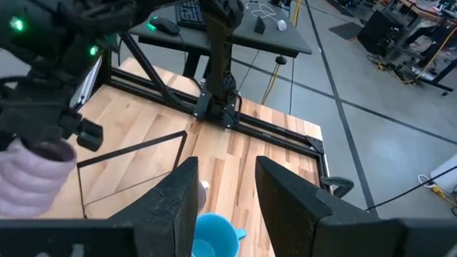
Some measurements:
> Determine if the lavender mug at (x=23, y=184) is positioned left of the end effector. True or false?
true
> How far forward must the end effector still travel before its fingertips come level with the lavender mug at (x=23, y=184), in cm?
17.5 centimetres
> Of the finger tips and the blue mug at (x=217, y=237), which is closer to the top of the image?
the finger tips
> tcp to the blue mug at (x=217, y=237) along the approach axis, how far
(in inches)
9.7 inches
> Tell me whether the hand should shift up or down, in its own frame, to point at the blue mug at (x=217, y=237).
down
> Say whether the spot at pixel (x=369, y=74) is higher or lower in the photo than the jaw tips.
higher
